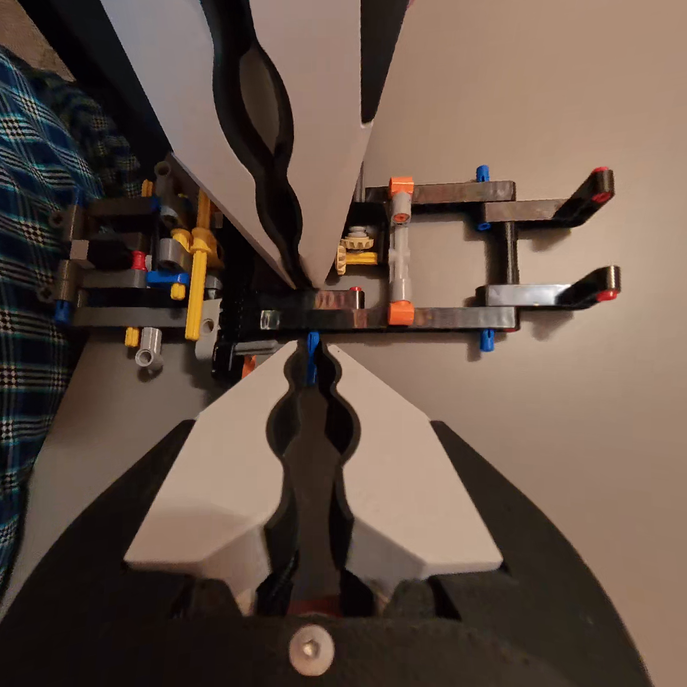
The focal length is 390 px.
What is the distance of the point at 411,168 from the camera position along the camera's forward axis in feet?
0.556

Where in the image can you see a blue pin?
[311,366]

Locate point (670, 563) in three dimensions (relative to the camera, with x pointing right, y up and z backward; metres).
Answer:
(0.112, -0.077, -0.136)

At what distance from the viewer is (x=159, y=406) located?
0.501ft

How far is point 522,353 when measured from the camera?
153 mm

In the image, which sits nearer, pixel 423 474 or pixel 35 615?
pixel 35 615

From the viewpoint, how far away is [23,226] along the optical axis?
0.498 feet

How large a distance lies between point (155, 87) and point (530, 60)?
0.150 meters

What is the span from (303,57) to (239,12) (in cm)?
2.9

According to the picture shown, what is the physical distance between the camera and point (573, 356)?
0.152 m

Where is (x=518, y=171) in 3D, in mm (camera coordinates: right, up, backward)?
(67, 66, -167)

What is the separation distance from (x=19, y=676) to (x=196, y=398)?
11.4 cm

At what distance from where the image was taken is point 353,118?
0.347 feet

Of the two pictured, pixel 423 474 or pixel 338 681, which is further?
pixel 423 474

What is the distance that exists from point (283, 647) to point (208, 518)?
2.7 cm

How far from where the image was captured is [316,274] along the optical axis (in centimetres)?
14.3

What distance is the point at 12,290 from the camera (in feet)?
0.453
